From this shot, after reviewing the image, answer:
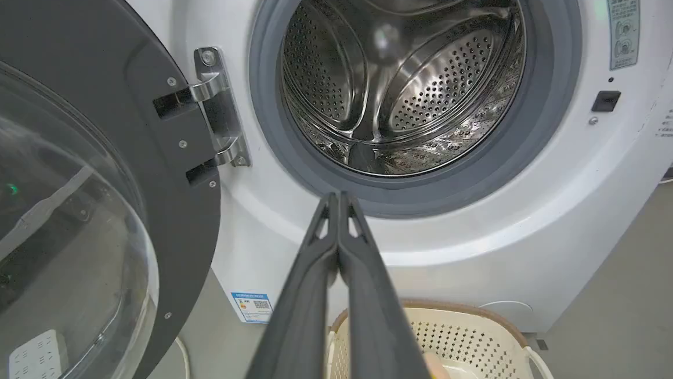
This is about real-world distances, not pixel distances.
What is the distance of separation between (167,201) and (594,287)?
846 millimetres

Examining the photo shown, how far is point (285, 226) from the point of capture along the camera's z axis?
0.42 meters

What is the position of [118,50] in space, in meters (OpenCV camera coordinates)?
(-0.166, -0.105, 0.212)

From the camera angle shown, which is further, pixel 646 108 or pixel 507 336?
pixel 507 336

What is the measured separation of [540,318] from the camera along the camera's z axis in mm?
491

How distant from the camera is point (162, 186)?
0.27 metres

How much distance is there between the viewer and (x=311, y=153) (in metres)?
0.42

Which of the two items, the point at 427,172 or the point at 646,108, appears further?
the point at 427,172

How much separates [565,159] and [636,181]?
3.30 inches

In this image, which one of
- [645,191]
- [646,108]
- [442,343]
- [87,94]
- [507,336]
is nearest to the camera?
[87,94]

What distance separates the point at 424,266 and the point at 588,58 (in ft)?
1.04

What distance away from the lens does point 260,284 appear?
0.50 meters

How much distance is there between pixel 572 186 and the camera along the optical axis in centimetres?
33.2

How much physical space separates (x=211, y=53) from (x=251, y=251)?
284mm

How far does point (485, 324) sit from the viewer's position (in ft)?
1.47

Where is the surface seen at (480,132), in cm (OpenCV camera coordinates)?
(19.8, -7.9, 38.2)

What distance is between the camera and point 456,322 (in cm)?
46.9

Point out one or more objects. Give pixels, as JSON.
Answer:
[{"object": "drum", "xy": [400, 87]}]
